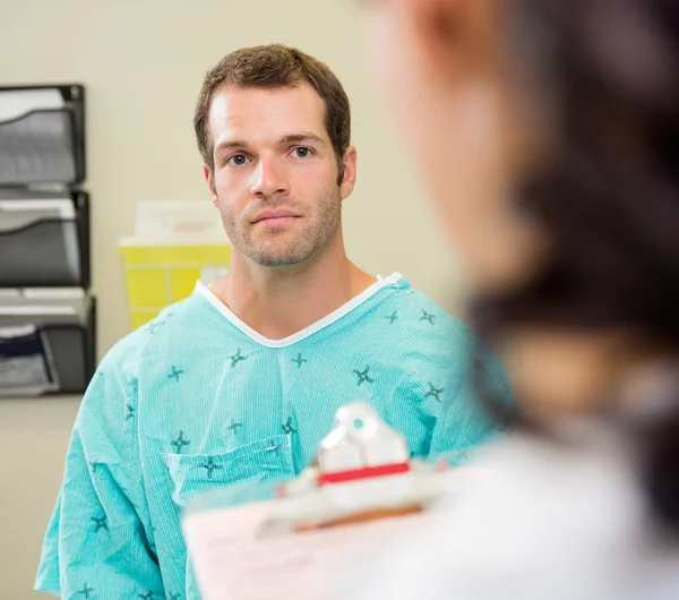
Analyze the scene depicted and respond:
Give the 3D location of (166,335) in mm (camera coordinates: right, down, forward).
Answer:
(-295, 61, 1323)

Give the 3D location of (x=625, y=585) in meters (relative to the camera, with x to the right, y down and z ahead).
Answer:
(0.11, 0.11, 0.29)

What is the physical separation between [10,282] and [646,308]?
2.20 metres

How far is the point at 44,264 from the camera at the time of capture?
2.20 m

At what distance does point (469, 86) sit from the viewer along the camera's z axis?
29cm

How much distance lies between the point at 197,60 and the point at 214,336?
3.69 feet

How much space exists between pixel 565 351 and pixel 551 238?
0.04 meters

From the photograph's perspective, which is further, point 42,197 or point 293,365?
point 42,197

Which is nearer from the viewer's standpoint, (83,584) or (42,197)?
(83,584)

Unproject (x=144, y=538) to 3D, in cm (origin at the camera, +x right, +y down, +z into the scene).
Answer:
(-32, 39, 127)

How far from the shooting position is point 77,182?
2.17 meters

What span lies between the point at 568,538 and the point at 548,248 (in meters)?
0.11

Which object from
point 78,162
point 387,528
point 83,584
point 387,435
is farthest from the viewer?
point 78,162

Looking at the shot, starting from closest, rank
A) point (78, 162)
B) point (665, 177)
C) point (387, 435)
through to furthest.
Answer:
point (665, 177) < point (387, 435) < point (78, 162)

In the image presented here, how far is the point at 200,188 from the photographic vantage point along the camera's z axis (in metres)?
2.17

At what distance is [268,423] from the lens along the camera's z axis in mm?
1205

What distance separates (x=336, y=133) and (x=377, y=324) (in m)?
0.34

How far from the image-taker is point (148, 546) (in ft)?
4.16

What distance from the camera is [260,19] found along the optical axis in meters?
2.14

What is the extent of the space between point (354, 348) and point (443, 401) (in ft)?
0.55

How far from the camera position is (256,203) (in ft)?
4.09

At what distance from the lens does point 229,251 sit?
6.97ft

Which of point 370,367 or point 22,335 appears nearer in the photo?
point 370,367
